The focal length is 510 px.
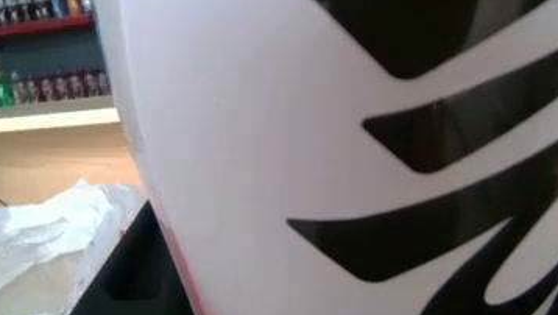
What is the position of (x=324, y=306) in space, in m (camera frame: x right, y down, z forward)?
(0.006, 0.019, 0.064)

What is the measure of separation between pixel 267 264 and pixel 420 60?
0.031 metres

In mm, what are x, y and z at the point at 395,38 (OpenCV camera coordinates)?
(11, -11, 46)

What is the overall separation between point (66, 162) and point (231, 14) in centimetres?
79.6

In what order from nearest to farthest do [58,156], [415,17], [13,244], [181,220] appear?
1. [415,17]
2. [181,220]
3. [13,244]
4. [58,156]

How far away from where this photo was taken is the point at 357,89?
0.160 ft

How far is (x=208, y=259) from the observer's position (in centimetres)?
6.7

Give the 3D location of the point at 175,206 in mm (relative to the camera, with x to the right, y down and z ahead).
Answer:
(-13, 6, 65)

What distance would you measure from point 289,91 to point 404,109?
0.038 ft

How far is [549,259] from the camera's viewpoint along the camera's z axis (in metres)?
0.064

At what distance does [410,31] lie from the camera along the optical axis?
0.046 metres

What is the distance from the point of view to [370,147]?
5.2cm

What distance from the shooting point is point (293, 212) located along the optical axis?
5.7 cm

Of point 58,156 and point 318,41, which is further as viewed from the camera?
point 58,156

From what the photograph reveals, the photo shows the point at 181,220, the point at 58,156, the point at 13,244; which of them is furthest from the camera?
the point at 58,156

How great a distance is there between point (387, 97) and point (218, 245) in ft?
0.095

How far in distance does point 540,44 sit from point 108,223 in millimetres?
409

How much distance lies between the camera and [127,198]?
1.473ft

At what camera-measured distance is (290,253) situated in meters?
0.060

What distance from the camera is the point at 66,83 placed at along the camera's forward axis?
2391mm

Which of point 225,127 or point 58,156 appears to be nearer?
point 225,127

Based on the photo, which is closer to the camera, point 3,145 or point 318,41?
point 318,41
